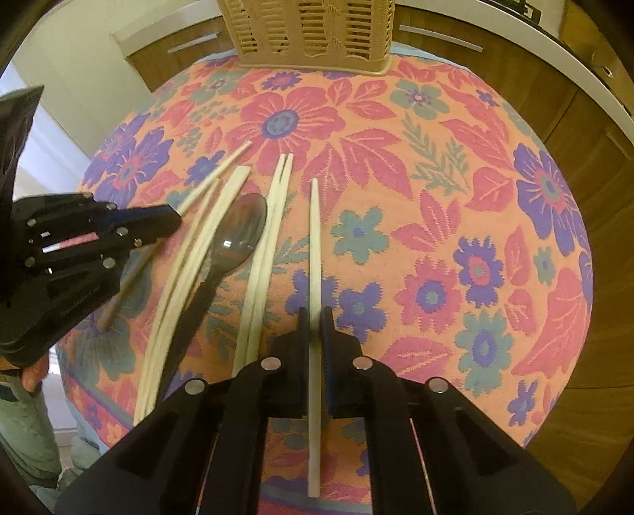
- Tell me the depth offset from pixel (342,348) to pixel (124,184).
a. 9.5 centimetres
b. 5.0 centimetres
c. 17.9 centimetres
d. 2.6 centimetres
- a
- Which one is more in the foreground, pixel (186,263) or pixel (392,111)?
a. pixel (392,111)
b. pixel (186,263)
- b
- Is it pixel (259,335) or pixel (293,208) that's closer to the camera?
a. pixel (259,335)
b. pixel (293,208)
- a
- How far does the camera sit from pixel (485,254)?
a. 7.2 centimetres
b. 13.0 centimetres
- b
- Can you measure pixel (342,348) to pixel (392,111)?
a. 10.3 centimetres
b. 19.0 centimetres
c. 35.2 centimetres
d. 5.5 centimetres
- b
